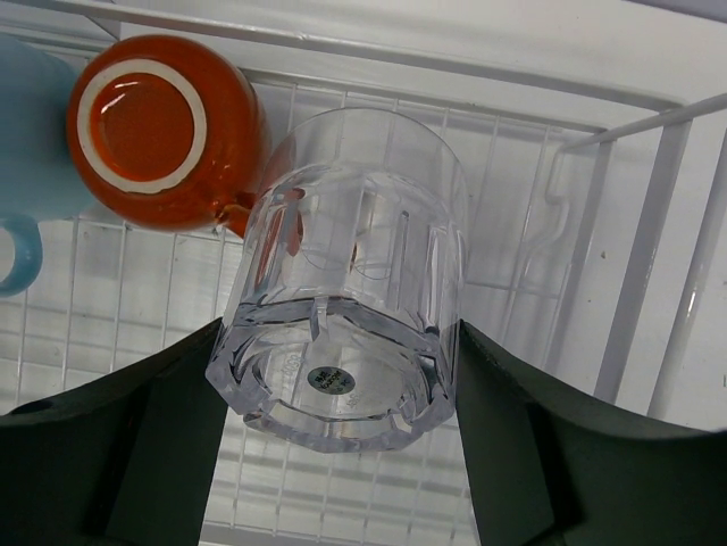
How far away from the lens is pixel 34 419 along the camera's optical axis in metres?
0.066

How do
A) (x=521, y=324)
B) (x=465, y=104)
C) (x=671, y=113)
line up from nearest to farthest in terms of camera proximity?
(x=671, y=113) → (x=465, y=104) → (x=521, y=324)

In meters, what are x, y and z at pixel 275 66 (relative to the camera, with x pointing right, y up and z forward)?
(-0.051, 0.125, 0.264)

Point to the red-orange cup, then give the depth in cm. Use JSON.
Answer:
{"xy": [153, 125], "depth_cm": 17.0}

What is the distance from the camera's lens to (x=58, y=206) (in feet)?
0.698

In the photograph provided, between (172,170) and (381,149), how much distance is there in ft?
0.281

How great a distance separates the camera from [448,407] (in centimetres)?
11.5

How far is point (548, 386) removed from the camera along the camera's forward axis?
9.1 centimetres

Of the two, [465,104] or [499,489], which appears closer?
[499,489]

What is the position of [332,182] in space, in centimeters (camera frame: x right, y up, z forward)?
(-0.9, 2.7, 13.1)

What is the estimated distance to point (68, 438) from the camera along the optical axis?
6.3 cm

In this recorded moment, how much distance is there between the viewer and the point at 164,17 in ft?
0.521

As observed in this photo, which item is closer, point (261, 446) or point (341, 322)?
point (341, 322)

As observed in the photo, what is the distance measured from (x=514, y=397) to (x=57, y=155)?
20.7cm

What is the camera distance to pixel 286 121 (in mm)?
268

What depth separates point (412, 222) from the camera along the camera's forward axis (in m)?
0.128

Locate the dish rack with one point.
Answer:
(636,228)

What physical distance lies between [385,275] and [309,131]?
62 millimetres

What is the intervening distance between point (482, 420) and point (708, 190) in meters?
0.260
